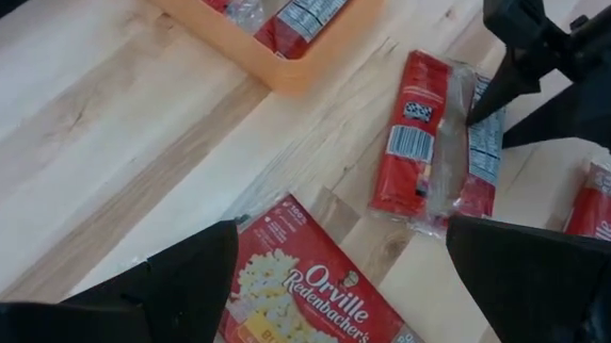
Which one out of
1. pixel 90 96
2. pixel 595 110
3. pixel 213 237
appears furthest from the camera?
pixel 90 96

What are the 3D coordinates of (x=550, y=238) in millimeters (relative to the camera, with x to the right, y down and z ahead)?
(54, 15, 75)

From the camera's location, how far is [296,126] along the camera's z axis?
0.324m

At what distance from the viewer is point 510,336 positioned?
0.258ft

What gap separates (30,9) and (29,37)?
1.33 inches

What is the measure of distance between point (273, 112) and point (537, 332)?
28.2 centimetres

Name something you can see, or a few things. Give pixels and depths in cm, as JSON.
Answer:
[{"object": "face-up bag", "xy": [318, 305], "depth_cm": 26.3}]

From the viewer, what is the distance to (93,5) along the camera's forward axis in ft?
1.126

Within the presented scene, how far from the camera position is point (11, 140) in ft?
0.949

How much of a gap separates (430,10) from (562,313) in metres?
0.389

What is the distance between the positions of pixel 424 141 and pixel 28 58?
0.370 meters

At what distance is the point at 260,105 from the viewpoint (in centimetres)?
32.7

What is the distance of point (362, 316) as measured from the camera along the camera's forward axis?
264 millimetres

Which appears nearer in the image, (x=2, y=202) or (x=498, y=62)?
(x=2, y=202)

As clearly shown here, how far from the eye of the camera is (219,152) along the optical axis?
1.009ft

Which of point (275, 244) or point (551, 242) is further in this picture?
point (275, 244)

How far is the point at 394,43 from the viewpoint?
14.28 inches

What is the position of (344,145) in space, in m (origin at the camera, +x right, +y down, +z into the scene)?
(0.037, -0.024, 0.322)
